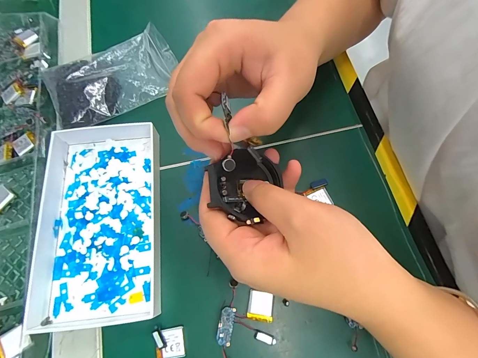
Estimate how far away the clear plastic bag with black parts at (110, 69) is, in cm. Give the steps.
Edge pixels: (53, 105), (173, 52)
True span ≈ 14.6 cm
Apparent span = √((173 − 53)² + (105 − 52)²) = 131 px
Focal length ≈ 260 px
Distance = focal length × true span ÷ apparent span = 260 × 14.6 ÷ 131 = 29.0 cm
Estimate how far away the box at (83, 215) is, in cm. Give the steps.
Edge pixels: (92, 126), (95, 327)
True span ≈ 18.4 cm
Apparent span = √((95 − 92)² + (327 − 126)²) = 201 px
Distance = focal length × true span ÷ apparent span = 260 × 18.4 ÷ 201 = 23.8 cm
